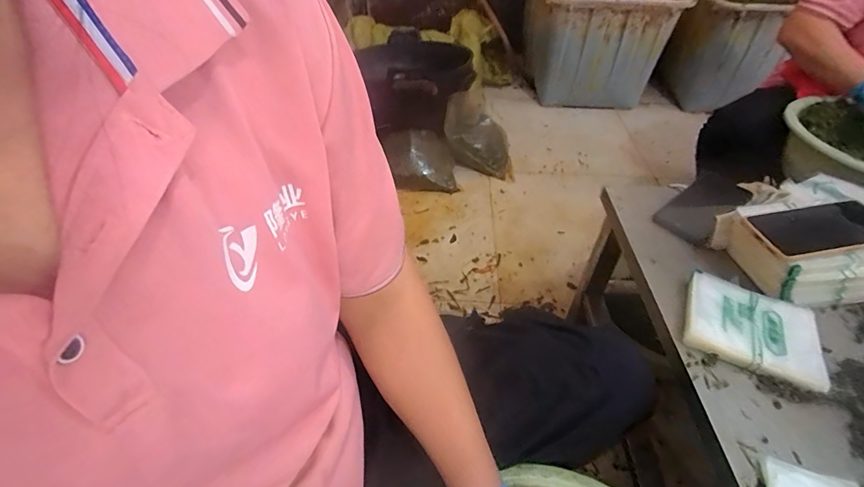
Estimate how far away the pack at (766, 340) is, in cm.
48.3
